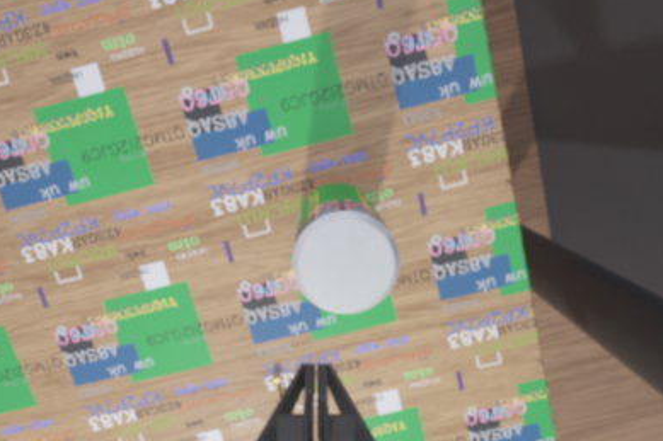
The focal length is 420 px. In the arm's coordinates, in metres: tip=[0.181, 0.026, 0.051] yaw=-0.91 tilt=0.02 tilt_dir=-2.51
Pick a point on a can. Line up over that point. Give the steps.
Can: at (343, 251)
Going straight down, the gripper lands at: (316, 268)
Offset right in the image ~ 0.016 m
Offset up in the image ~ 0.011 m
Image right, in the arm's axes = (cos(yaw), sin(yaw)) = (cos(-0.91), sin(-0.91)) = (0.614, -0.790)
Image up, in the arm's axes = (-sin(yaw), cos(yaw)) = (0.790, 0.614)
Move = offset right * image right + offset up * image up = 0.016 * (0.614, -0.790) + 0.011 * (0.790, 0.614) = (0.019, -0.006) m
Goal = tip + move = (0.181, 0.026) + (0.019, -0.006) = (0.200, 0.020) m
Length of the move = sqrt(0.019**2 + (-0.006)**2) = 0.01992 m
Already lined up (within 0.02 m)? 0.01992 < 0.02, so yes
